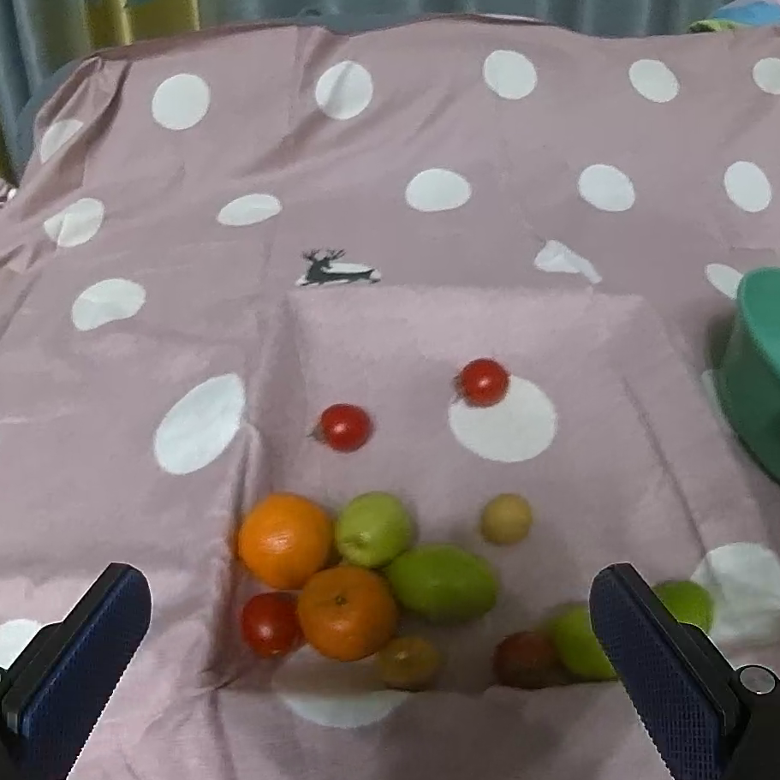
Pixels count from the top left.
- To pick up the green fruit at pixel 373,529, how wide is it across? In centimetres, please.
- 3.9 centimetres
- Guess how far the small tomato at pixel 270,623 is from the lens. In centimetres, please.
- 21.3 centimetres
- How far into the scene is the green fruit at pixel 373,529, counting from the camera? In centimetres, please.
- 23.7 centimetres
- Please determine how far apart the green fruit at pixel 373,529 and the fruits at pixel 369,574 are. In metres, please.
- 0.022 metres
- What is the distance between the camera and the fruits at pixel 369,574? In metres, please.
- 0.223 metres
